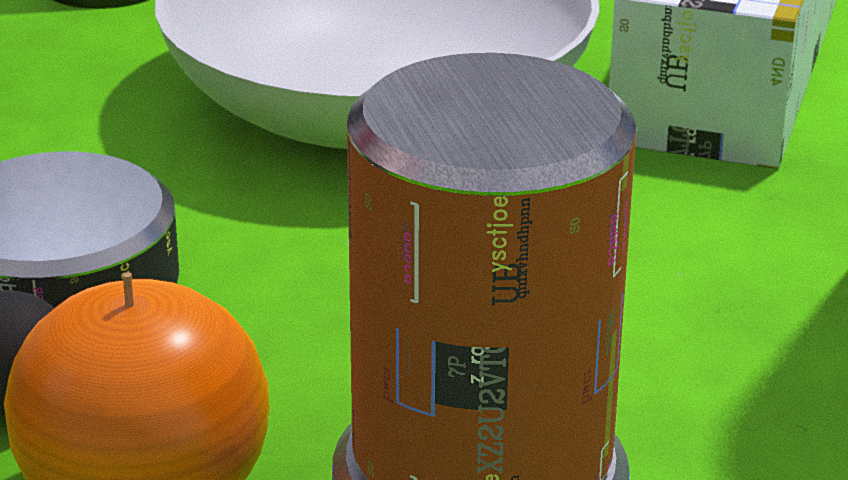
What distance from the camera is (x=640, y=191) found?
2.452 feet

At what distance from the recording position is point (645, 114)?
0.769 meters

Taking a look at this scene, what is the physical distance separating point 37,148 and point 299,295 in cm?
15.7

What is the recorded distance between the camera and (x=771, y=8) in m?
0.739

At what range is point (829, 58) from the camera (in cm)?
85.3

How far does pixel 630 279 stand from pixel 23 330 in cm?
22.2

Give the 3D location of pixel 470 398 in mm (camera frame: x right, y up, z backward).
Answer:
(12, -41, -489)

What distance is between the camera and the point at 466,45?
843 millimetres

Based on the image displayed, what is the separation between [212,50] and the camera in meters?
0.812

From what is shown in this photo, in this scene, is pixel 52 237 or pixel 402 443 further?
pixel 52 237

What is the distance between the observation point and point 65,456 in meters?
0.528

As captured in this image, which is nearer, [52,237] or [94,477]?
[94,477]

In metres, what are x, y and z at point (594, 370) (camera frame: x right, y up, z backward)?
(0.045, -0.034, -0.499)

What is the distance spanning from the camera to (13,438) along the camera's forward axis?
544mm

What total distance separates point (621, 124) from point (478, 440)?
0.090m

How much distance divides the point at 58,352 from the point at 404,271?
0.115 m

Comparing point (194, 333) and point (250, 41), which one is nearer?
point (194, 333)

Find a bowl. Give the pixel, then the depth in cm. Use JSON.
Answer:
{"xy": [348, 49], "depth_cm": 84.7}
